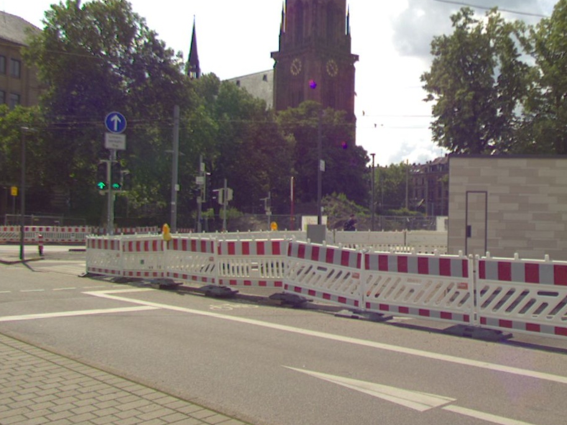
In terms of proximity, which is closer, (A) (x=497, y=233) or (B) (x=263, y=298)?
(A) (x=497, y=233)

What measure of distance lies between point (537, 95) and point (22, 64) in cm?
5471

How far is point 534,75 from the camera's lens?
4719 cm

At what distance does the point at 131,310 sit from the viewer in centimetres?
1088

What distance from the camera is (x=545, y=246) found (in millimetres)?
12188

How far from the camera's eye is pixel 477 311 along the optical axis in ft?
37.1

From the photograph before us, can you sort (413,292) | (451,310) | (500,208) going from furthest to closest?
1. (413,292)
2. (500,208)
3. (451,310)

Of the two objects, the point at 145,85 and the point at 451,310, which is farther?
the point at 145,85

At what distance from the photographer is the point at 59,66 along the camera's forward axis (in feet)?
174

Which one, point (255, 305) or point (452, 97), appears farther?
point (452, 97)

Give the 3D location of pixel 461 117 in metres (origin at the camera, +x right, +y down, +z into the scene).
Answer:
(16.93, -8.75, 57.13)

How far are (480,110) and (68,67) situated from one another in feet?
112

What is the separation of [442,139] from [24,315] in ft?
152

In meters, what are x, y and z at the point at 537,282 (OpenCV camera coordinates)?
(3.19, 0.86, 7.45)

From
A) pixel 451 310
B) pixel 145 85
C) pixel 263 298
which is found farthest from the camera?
pixel 145 85

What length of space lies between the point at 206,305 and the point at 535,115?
4528 cm

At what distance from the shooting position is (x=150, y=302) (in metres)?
12.2

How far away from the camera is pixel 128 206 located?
81.0 m

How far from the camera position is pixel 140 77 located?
182 ft

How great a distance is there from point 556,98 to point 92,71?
39378 mm

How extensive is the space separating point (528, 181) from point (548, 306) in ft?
8.30

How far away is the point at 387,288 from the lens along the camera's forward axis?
50.2ft

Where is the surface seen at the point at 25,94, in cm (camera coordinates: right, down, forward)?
(-2780, -1262, 7255)
